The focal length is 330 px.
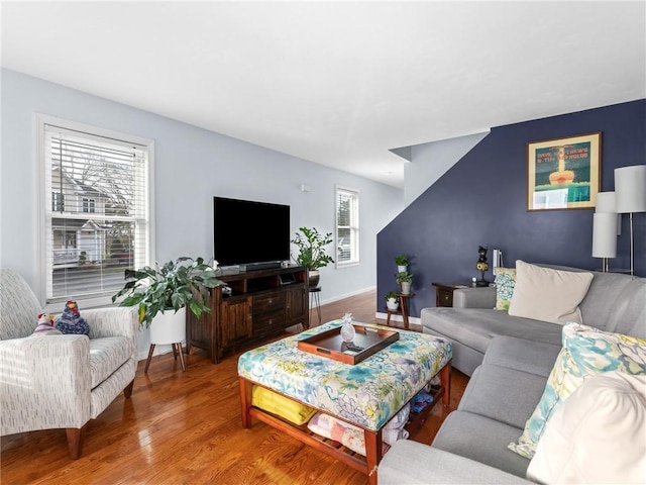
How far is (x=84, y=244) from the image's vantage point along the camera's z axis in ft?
9.21

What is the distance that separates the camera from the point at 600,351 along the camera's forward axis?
1002mm

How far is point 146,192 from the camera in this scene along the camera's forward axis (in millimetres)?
3189

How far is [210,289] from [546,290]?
2895mm

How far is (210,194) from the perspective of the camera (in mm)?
3797

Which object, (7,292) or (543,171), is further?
(543,171)

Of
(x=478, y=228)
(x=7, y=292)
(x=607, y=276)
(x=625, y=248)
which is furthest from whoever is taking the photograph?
(x=478, y=228)

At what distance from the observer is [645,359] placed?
0.99 metres

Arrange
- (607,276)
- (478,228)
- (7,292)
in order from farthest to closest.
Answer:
(478,228) > (607,276) > (7,292)

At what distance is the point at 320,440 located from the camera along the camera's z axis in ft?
5.58

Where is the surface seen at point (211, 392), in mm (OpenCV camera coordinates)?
(-852, 1145, 2533)

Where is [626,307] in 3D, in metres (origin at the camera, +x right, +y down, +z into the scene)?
(1.81, 0.39, 1.98)

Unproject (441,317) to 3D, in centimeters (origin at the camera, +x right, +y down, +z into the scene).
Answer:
(103, 65, 288)

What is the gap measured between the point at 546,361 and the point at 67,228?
3.38 metres

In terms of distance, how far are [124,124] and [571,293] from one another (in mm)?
4018

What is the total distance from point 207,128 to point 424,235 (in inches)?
117

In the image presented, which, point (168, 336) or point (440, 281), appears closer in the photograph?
point (168, 336)

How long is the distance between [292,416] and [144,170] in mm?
2636

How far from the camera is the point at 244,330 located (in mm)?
3406

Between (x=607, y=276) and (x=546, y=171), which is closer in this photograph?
(x=607, y=276)

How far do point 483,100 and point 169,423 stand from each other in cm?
351

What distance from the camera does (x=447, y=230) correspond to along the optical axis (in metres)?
4.17

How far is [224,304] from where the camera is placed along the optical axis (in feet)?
10.5
